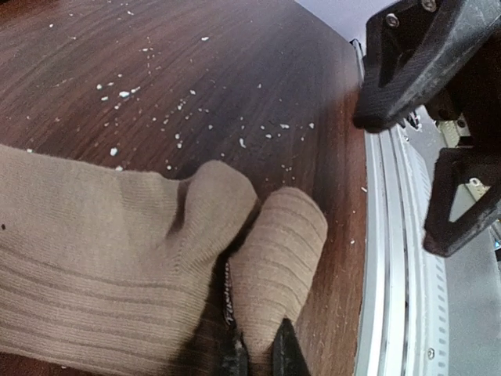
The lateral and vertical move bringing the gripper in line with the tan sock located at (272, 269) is 0.2 inches right and 1.0 inches up.
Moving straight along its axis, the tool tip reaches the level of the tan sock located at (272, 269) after 0.3 inches.
